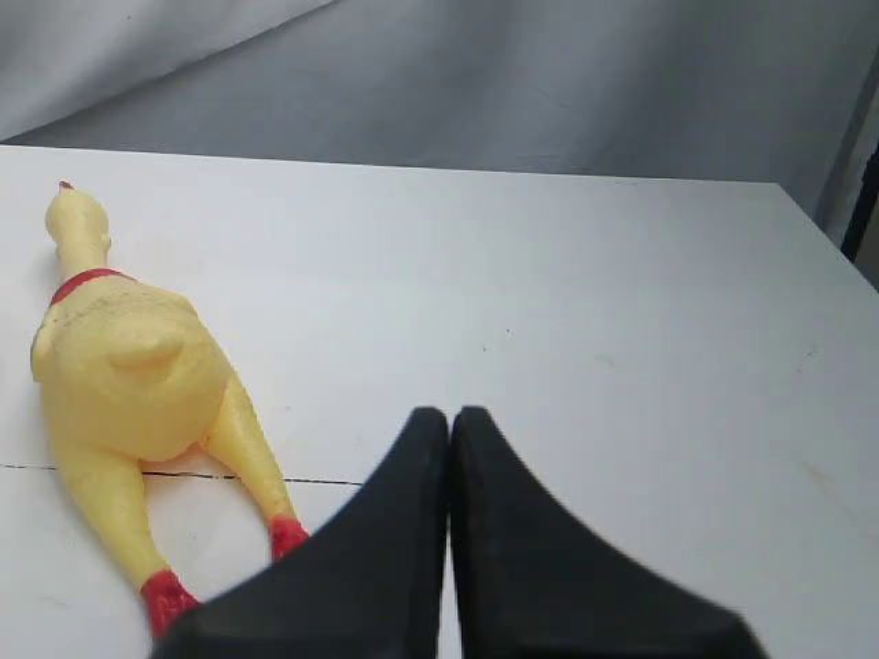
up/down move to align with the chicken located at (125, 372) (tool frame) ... down: 2.3 in
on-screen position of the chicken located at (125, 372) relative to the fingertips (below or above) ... above
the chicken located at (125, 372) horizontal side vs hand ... left
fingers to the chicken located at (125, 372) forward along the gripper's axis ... 6.6 in
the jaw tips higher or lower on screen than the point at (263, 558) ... higher
